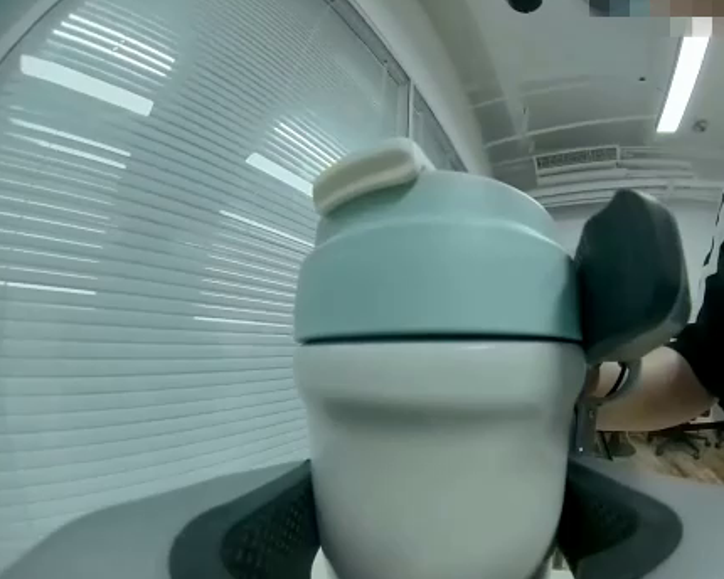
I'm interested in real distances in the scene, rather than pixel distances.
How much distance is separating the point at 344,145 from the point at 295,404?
0.709 m

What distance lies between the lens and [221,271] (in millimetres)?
456

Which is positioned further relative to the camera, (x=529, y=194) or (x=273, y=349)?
(x=529, y=194)

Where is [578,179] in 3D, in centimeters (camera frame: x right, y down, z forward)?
(213.5, -129.3, 202.0)

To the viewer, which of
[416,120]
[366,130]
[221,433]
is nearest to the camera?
[221,433]

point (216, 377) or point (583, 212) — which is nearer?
point (216, 377)

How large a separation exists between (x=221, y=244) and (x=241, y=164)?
17.4cm

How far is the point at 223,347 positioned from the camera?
435 millimetres

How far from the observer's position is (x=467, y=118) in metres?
1.950

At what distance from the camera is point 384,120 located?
0.936 m

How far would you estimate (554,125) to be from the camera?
2.027 metres

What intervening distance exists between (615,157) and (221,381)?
3.226 meters

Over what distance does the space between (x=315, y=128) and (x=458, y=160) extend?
1.307m

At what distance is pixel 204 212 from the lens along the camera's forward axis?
44.4 centimetres

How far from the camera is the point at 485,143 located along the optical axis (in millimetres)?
2432

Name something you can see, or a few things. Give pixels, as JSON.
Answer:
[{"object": "bottle", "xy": [431, 453]}]

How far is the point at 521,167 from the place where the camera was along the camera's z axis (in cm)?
256.1

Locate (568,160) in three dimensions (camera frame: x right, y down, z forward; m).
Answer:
(1.917, -1.409, 1.940)
